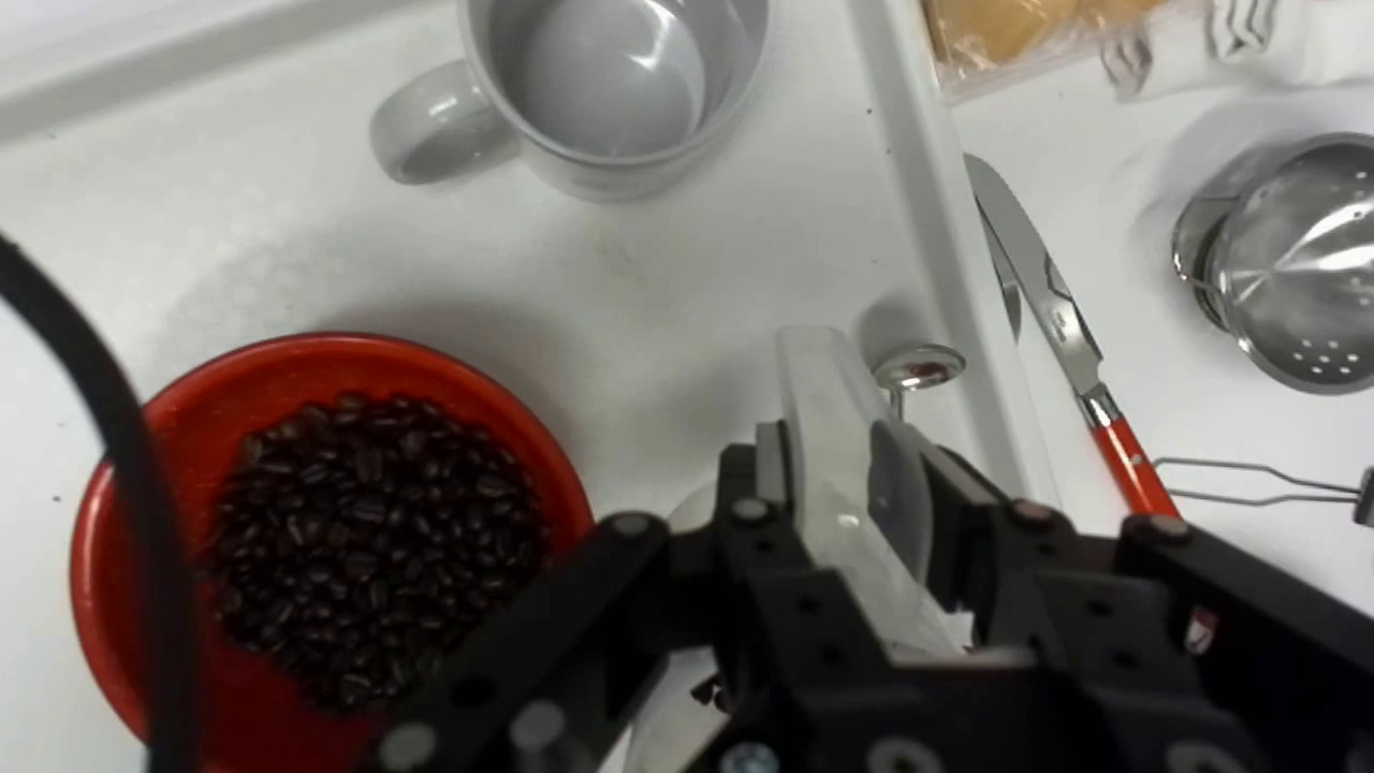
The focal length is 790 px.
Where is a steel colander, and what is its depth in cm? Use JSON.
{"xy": [1315, 259], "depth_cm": 30.8}
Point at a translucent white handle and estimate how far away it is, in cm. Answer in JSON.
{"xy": [821, 372], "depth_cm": 17.1}
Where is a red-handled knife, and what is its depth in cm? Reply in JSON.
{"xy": [1131, 468], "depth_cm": 33.2}
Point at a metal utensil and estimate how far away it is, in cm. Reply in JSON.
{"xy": [920, 367], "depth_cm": 31.0}
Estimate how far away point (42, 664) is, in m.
0.298
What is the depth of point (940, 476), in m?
0.146
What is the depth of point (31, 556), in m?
0.292
